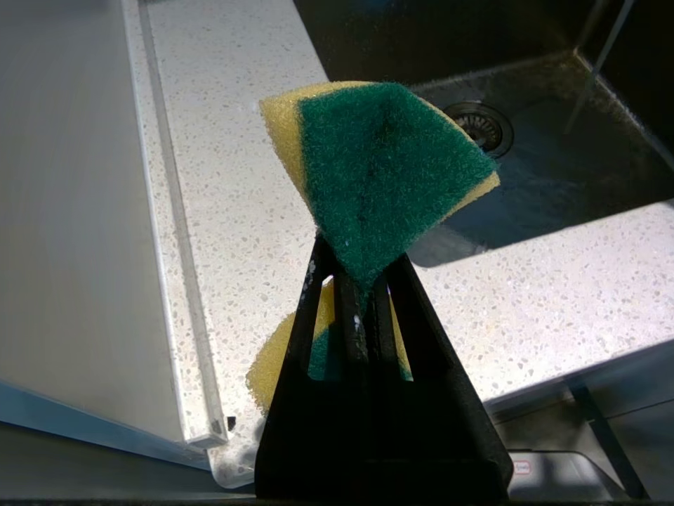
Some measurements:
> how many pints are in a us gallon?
8 pints
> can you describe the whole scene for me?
a black gripper is holding a green and yellow scouring sponge, pinched in the middle, above a pale speckled countertop. there's a dark sink with a drain at the upper right and a smooth grey surface on the left. bright light falls across the counter while the gripper is mostly in shadow.
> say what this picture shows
a black gripper squeezing a green and yellow sponge over a kitchen counter next to a sink.
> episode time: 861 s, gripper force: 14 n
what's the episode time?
861 s
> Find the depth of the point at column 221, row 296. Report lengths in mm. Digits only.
331
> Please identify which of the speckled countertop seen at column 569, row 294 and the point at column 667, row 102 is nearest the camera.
speckled countertop seen at column 569, row 294
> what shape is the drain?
round
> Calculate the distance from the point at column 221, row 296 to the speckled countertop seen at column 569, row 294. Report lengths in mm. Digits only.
249
